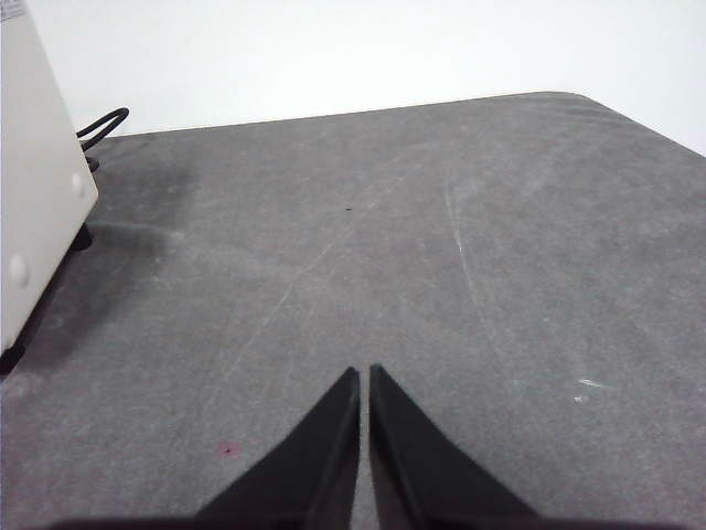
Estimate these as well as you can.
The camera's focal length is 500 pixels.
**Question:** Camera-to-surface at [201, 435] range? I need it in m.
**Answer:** 0.254 m

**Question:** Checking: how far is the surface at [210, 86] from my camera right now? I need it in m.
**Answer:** 0.641 m

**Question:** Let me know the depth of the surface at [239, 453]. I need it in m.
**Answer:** 0.244 m

